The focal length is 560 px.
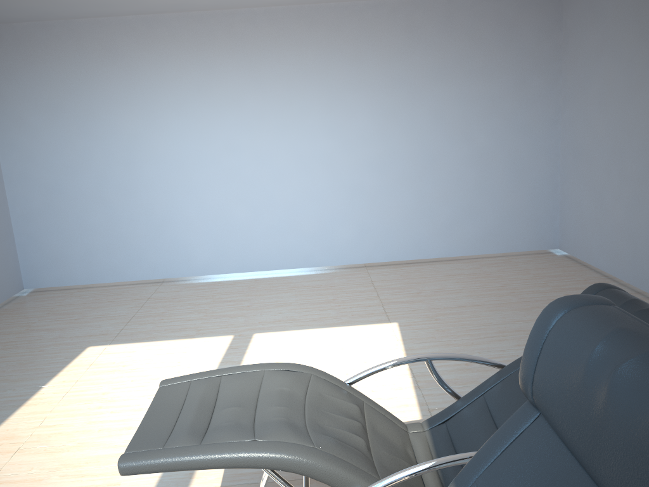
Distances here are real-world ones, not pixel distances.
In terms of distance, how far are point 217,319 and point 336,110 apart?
2.68m

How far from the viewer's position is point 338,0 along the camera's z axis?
5.94 metres

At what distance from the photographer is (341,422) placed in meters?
2.15

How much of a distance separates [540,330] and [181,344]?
3.73m

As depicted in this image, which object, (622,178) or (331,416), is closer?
(331,416)

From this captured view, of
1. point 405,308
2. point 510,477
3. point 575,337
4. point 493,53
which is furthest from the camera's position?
point 493,53

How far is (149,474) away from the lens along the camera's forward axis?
289cm

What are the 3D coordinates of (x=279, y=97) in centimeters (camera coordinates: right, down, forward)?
(-49, -160, 619)

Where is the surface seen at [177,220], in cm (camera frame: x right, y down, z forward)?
(-169, -26, 643)

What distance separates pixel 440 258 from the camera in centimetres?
665

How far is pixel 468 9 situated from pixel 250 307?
395 centimetres

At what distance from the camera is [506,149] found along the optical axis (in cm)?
642

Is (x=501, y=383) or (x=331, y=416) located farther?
(x=501, y=383)

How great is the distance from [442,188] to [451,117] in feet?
2.63

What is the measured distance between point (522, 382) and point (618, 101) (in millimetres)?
4690

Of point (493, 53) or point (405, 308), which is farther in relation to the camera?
point (493, 53)

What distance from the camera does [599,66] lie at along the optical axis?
5.47 meters

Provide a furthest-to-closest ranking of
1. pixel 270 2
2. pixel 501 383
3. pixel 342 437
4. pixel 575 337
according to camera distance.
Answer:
pixel 270 2 > pixel 501 383 > pixel 342 437 > pixel 575 337

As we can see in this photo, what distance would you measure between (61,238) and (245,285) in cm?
221

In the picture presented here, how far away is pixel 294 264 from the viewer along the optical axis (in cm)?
660

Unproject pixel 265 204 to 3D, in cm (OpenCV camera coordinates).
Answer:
(-67, -45, 644)

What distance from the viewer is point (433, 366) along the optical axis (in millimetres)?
2504

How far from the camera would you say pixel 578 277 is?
18.6 ft
